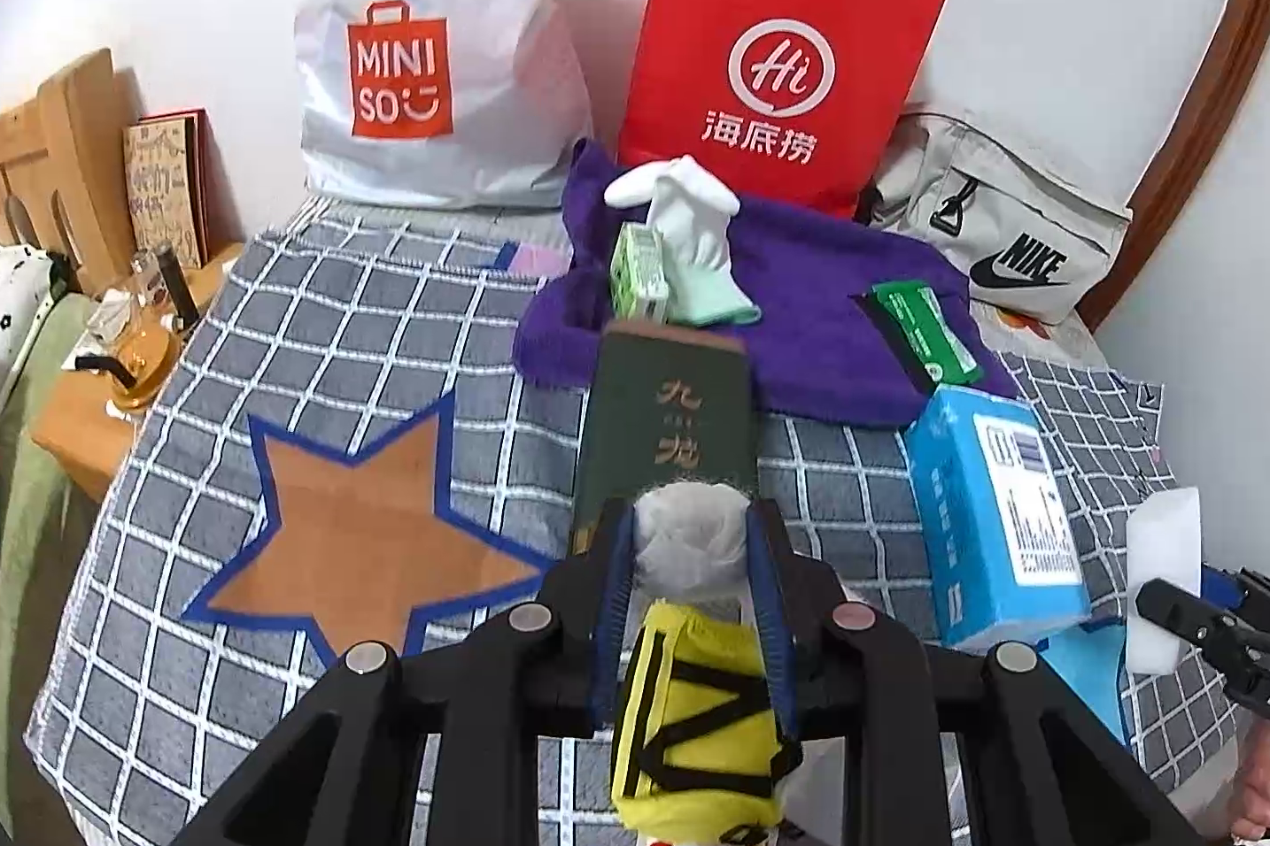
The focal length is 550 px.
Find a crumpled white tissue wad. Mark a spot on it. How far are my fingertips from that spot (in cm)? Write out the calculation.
Where the fingertips would meet: pixel (687, 518), depth ≈ 13.1 cm
Crumpled white tissue wad: pixel (689, 542), depth ≈ 11.4 cm
Ahead = object depth - fingertip depth = 11.4 - 13.1 = -1.7 cm
Right of the fingertips ≈ 0.0 cm
Down from the fingertips ≈ 0.1 cm
Distance = sqrt(ahead^2 + right^2 + down^2) = sqrt((-1.7)^2 + 0.0^2 + 0.1^2) = 1.7 cm
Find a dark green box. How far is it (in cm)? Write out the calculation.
Pixel: (667, 435)
Edges: (581, 436), (757, 442)
Apparent span = sqrt((757 - 581)^2 + (442 - 436)^2) = 176 px
Physical span ≈ 8.0 cm
Distance from the camera = focal length * physical span / apparent span = 550 * 8.0 / 176 = 25.0 cm
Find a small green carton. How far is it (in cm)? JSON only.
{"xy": [638, 273], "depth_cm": 31.2}
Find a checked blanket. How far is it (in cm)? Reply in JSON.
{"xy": [326, 347], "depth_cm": 28.8}
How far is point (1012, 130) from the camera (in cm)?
52.1
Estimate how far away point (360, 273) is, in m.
0.327
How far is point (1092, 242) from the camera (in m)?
0.482
